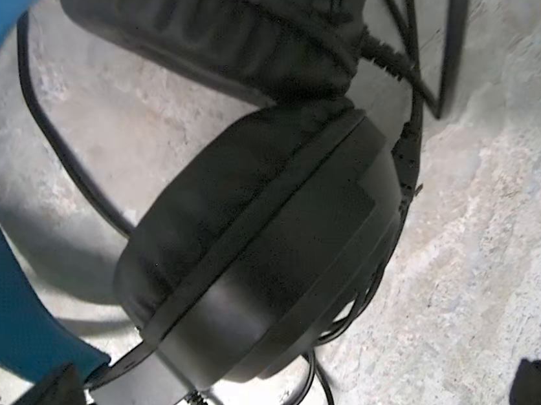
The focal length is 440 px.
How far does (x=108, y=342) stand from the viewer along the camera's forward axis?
0.223 meters

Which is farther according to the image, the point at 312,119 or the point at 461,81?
the point at 461,81

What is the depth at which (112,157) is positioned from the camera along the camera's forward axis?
0.695 feet

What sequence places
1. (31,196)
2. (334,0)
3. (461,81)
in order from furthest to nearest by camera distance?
1. (31,196)
2. (461,81)
3. (334,0)

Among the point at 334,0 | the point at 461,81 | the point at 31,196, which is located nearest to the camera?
the point at 334,0

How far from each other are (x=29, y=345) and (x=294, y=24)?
15.9 centimetres

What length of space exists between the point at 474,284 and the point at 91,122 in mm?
194

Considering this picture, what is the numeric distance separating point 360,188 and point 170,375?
90mm

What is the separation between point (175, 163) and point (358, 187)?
0.116 metres

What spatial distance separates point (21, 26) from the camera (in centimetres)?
20.7

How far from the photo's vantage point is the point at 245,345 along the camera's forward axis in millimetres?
116

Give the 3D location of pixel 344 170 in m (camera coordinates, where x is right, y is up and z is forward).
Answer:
(0.020, 0.008, 0.116)

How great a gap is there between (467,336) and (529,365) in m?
0.121

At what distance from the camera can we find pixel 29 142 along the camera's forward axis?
0.702 feet

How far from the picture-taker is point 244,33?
112 millimetres

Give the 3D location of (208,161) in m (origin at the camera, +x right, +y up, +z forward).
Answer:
(-0.016, 0.011, 0.115)

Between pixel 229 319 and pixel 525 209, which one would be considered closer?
pixel 229 319

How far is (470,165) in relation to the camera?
20.0 centimetres

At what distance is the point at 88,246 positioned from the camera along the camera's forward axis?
218mm

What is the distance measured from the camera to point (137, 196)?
0.213m

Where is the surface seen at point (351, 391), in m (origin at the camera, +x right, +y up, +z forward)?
(0.039, -0.081, 0.217)

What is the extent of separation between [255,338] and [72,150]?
0.145 metres

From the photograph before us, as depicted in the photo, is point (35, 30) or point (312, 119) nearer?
point (312, 119)
